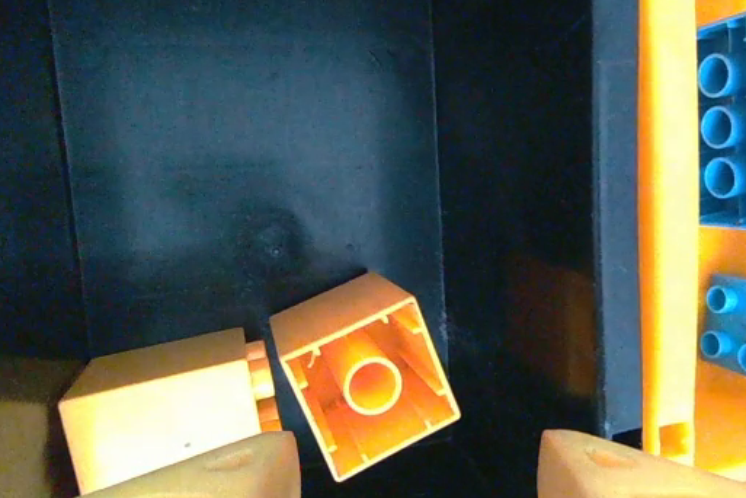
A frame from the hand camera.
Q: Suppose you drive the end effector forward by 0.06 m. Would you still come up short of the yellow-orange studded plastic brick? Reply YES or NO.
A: NO.
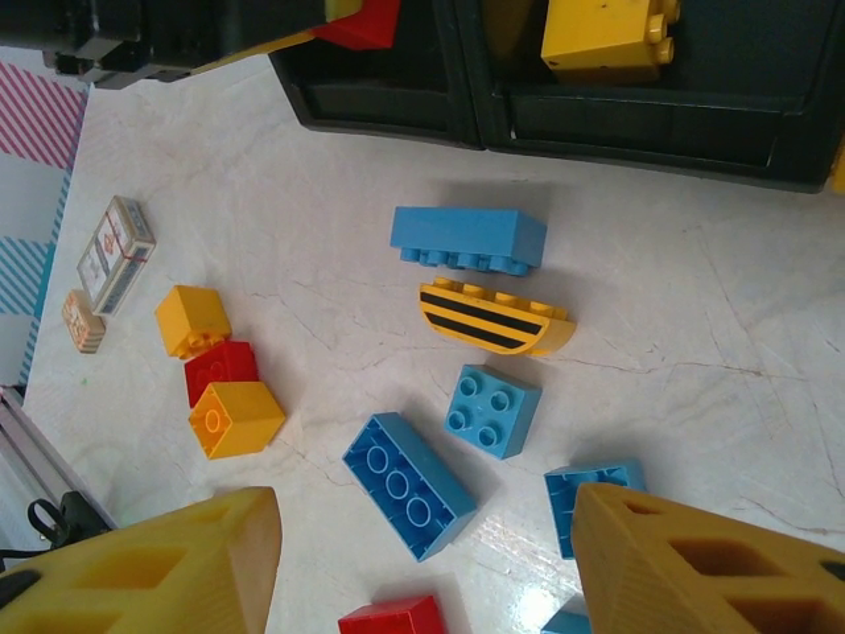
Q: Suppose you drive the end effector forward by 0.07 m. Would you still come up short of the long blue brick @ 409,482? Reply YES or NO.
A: YES.
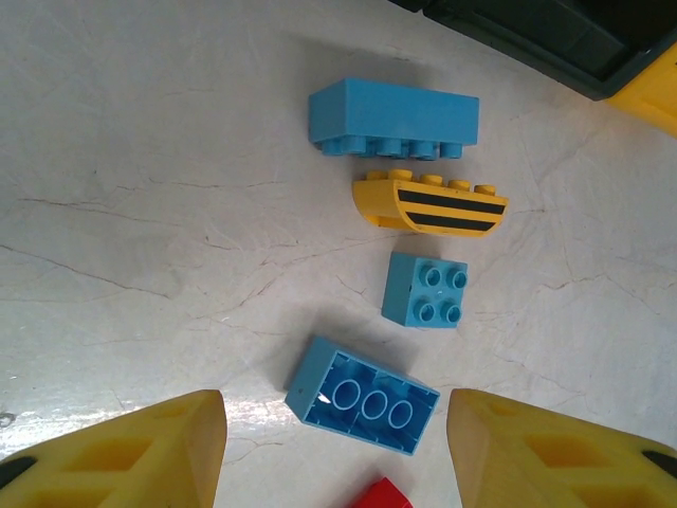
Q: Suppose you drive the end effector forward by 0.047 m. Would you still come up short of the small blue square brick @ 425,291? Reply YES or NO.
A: YES.
